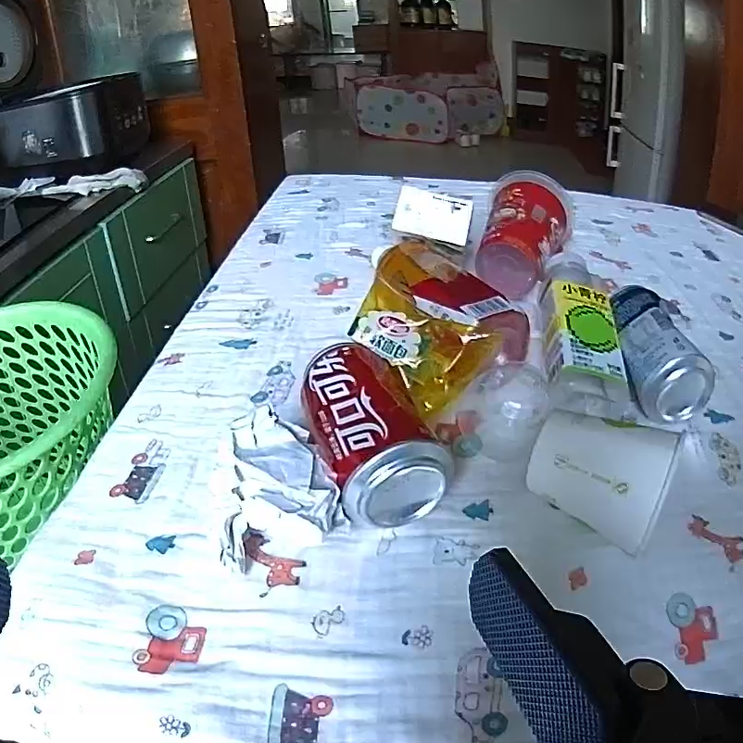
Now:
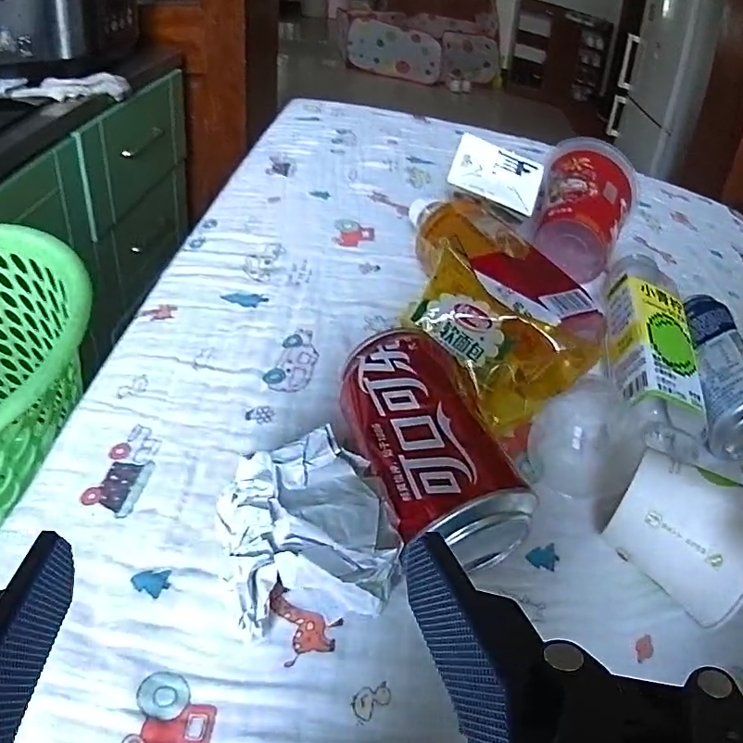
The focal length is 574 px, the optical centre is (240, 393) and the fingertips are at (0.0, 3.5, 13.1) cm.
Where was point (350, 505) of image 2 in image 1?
[289, 458]
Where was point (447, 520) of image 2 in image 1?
[366, 466]
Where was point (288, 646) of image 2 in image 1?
[263, 582]
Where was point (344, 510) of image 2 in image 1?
[284, 460]
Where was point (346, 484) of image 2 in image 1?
[286, 445]
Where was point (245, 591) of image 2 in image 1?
[223, 535]
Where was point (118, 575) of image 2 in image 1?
[135, 541]
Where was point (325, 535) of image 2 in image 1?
[274, 482]
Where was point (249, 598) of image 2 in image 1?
[227, 540]
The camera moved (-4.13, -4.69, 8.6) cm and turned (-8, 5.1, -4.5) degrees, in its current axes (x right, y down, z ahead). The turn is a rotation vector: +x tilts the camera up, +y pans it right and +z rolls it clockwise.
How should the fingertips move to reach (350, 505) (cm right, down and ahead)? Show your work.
Match in image 1: (289, 458)
Lens distortion: small
Corrected for the turn = (289, 458) rotated by (8, -5.1, 4.5) degrees = (236, 379)
Parallax in y = 379 − 505 = -126 px
Pixels from centre = 379 − 393 = -14 px
Depth = (focal length × move down − pixels from centre × move ahead) / parallax = (574 × (-4.69) − (-14) × 8.6) / (-126) = (-2692.06 − (-120.4)) / (-126) = -2571.66 / (-126) = 20.4 cm
Right of the camera = (x − centre x) × depth / focal length = (350 − 240) × 20.4 / 574 = 3.9 cm
Down from the camera = (y − centre y) × depth / focal length = (505 − 393) × 20.4 / 574 = 4.0 cm
From the fingertips = (right, down, depth) − fingertips = (3.9, 4.0, 20.4) − (0.0, 3.5, 13.1) = (3.9, 0.5, 7.3) cm
Between the fingers? no
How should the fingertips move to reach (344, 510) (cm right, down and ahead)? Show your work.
Match in image 1: (284, 460)
Lens distortion: small
Corrected for the turn = (284, 460) rotated by (8, -5.1, 4.5) degrees = (230, 381)
Parallax in y = 381 − 510 = -129 px
Pixels from centre = 381 − 393 = -12 px
Depth = (focal length × move down − pixels from centre × move ahead) / parallax = (574 × (-4.69) − (-12) × 8.6) / (-129) = (-2692.06 − (-103.2)) / (-129) = -2588.86 / (-129) = 20.1 cm
Right of the camera = (x − centre x) × depth / focal length = (344 − 240) × 20.1 / 574 = 3.6 cm
Down from the camera = (y − centre y) × depth / focal length = (510 − 393) × 20.1 / 574 = 4.1 cm
From the fingertips = (right, down, depth) − fingertips = (3.6, 4.1, 20.1) − (0.0, 3.5, 13.1) = (3.6, 0.6, 7.0) cm
Between the fingers? no
